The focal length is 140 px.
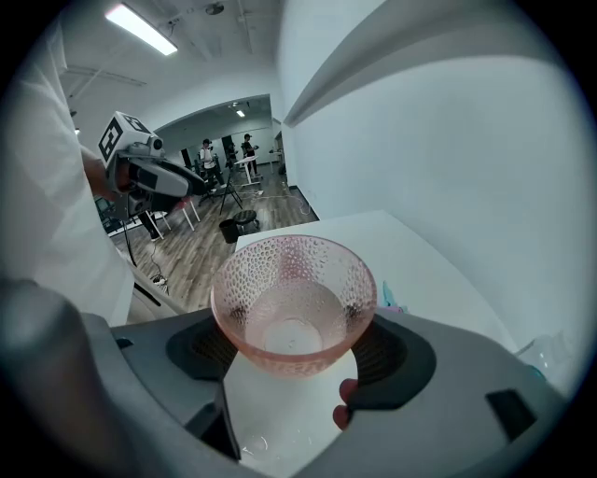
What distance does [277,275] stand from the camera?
0.097m

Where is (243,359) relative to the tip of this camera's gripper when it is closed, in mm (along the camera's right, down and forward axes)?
(-87, 168, 93)

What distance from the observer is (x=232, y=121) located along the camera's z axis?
12.514 feet

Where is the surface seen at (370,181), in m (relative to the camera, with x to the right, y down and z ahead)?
(0.398, -0.297, 0.682)

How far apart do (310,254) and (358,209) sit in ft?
2.912

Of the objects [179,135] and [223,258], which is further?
[179,135]

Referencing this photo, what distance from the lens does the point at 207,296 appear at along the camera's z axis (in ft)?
3.870

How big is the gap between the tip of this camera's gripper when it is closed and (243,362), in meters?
0.211

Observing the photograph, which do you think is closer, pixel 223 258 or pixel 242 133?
pixel 223 258

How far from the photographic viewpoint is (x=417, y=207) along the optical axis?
16.96 inches

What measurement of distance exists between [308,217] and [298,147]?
1.350 metres

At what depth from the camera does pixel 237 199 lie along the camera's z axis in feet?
10.065

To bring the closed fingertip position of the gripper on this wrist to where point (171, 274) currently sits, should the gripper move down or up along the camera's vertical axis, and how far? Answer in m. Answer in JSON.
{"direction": "down", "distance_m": 0.423}

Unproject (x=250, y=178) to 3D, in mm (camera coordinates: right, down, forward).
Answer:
(-1383, -1754, 3992)

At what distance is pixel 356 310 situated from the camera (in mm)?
73

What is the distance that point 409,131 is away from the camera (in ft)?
1.180

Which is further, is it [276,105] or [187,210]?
[187,210]

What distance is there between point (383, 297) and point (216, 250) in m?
1.912

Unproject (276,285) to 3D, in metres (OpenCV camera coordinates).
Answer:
(-0.014, 0.035, 0.098)

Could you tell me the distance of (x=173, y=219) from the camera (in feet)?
9.016

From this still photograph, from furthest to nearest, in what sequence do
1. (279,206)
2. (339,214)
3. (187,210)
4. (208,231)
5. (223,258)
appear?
(187,210), (279,206), (208,231), (223,258), (339,214)

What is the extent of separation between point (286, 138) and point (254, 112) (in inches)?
108.40

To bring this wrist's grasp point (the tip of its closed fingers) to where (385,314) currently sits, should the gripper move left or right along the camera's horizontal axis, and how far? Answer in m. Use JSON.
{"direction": "right", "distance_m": 0.052}

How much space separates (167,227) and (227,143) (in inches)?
136.96

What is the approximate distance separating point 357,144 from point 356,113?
17.9 centimetres

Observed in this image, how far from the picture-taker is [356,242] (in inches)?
16.46

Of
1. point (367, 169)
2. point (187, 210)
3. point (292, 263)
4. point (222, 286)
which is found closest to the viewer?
point (222, 286)
